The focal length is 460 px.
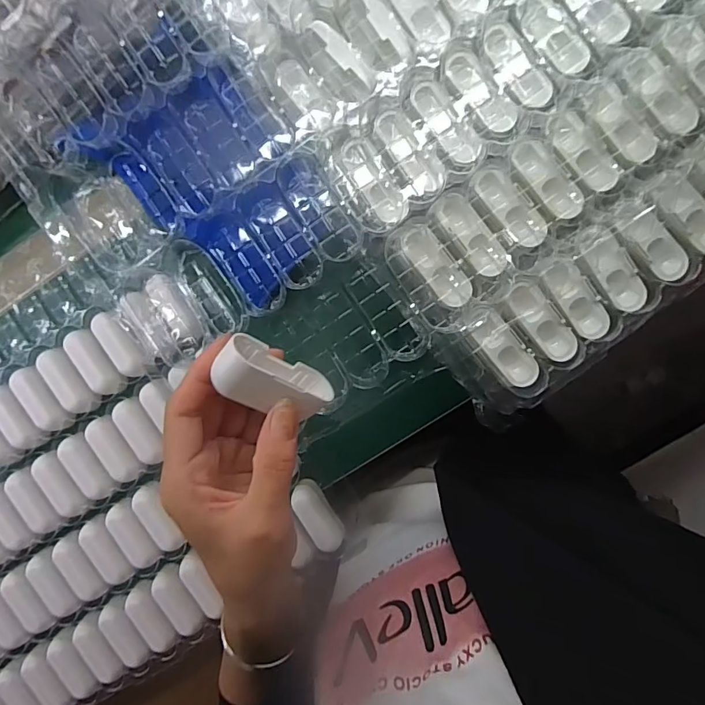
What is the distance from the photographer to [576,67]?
31.0cm

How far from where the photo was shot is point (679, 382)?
3.655 feet

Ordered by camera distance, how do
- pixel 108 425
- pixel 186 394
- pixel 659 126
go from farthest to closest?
pixel 108 425 > pixel 659 126 > pixel 186 394

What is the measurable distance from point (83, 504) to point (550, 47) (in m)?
0.523

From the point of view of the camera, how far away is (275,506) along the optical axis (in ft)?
0.728

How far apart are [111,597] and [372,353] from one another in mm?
355

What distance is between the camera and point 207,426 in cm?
25.4

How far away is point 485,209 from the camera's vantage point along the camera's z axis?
318 millimetres

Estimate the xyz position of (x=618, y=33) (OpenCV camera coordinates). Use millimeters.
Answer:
(179, -214, 306)

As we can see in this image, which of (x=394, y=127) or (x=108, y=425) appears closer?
(x=394, y=127)

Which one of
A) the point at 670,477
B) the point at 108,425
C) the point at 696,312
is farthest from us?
the point at 696,312

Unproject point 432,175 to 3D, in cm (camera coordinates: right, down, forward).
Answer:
(5.6, -12.3, 31.7)

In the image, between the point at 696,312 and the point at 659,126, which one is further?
the point at 696,312

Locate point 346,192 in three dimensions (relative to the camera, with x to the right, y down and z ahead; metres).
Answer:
(-0.004, -0.111, 0.317)

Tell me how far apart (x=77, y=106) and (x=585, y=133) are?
0.344 meters

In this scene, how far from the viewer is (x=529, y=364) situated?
326 mm

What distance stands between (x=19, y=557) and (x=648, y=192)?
606mm

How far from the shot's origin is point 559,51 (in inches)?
12.15

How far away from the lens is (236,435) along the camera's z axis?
0.267 meters

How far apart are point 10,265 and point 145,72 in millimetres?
233

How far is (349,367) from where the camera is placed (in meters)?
0.313

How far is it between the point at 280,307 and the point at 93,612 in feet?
1.168
